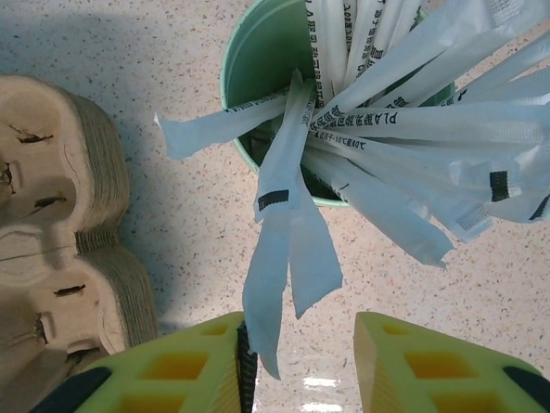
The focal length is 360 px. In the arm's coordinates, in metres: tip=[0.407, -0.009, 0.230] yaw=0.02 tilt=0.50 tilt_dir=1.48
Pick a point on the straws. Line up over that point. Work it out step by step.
Straws: pixel (445, 121)
Where the gripper would land: (286, 245)
Offset right in the picture ≈ 0.052 m
Offset up in the picture ≈ 0.062 m
Picture right, in the arm's axes = (cos(yaw), sin(yaw)) = (cos(0.02), sin(0.02)) = (1.000, 0.020)
Picture up, in the arm's axes = (-sin(yaw), cos(yaw)) = (-0.020, 1.000)
Move = offset right * picture right + offset up * picture up = 0.052 * (1.000, 0.020) + 0.062 * (-0.020, 1.000) = (0.051, 0.063) m
Goal = tip + move = (0.407, -0.009) + (0.051, 0.063) = (0.458, 0.054) m
Distance to move = sqrt(0.051^2 + 0.063^2) = 0.081 m
Lined up before the move (within 0.02 m)? 0.081 >= 0.02, so no
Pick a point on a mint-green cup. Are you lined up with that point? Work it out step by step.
Mint-green cup: pixel (246, 56)
Where the gripper would land: (286, 245)
Offset right in the picture ≈ -0.022 m
Offset up in the picture ≈ 0.106 m
Picture right, in the arm's axes = (cos(yaw), sin(yaw)) = (cos(0.02), sin(0.02)) = (1.000, 0.020)
Picture up, in the arm's axes = (-sin(yaw), cos(yaw)) = (-0.020, 1.000)
Move = offset right * picture right + offset up * picture up = -0.022 * (1.000, 0.020) + 0.106 * (-0.020, 1.000) = (-0.024, 0.106) m
Goal = tip + move = (0.407, -0.009) + (-0.024, 0.106) = (0.383, 0.097) m
Distance to move = sqrt((-0.024)^2 + 0.106^2) = 0.109 m
Lined up (within 0.02 m)? 0.109 >= 0.02, so no
